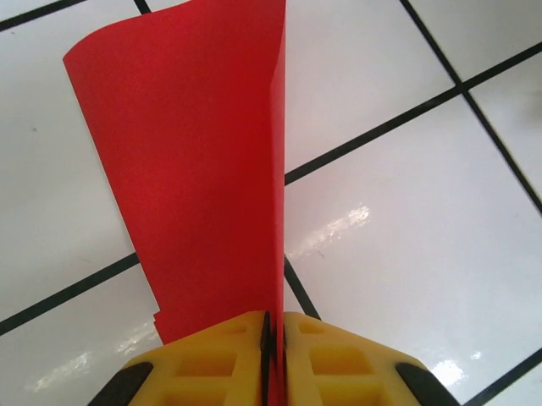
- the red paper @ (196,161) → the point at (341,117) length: 5.8 cm
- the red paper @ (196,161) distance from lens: 11.9 cm
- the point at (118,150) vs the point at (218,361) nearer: The point at (218,361)
